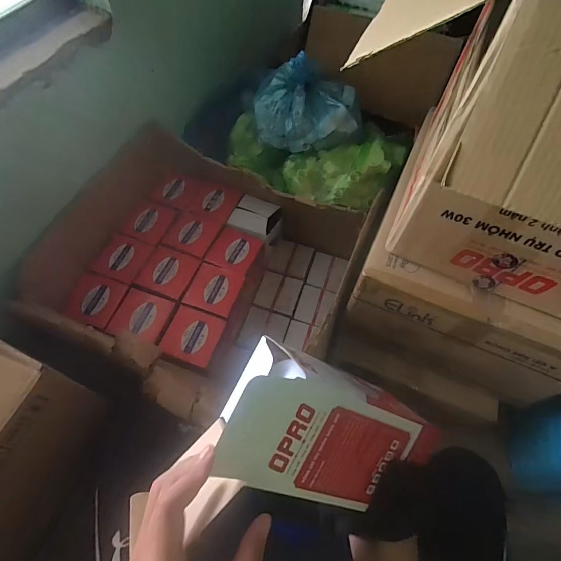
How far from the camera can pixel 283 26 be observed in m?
1.049

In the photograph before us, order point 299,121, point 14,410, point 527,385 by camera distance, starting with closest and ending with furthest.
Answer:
point 14,410 → point 527,385 → point 299,121

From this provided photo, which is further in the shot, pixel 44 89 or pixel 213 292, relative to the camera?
pixel 213 292

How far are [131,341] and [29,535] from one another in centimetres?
36.1

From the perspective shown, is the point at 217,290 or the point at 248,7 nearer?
the point at 217,290

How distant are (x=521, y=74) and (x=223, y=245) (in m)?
0.731

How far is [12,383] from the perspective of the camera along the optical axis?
46.2 centimetres

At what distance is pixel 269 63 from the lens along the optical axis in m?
1.092

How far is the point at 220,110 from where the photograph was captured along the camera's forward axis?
1091 millimetres

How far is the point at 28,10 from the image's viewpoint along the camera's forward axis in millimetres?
674

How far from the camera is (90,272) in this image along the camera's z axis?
852mm

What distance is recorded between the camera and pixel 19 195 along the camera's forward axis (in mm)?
662

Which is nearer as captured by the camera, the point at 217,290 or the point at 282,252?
the point at 217,290

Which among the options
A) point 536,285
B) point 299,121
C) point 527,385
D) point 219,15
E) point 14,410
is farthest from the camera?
point 219,15

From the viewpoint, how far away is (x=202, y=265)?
2.951 feet

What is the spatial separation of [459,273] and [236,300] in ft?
1.618

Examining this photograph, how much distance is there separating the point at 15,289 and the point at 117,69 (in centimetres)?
52.2

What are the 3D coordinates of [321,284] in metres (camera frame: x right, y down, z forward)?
(0.125, 0.013, 1.074)

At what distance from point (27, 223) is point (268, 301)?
23.30 inches

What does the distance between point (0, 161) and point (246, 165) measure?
537 millimetres

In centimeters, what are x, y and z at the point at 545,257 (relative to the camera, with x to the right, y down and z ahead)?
(35.3, -3.0, 47.6)

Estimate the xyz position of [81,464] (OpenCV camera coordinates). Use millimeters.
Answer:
(-391, 362, 700)

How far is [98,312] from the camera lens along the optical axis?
823mm
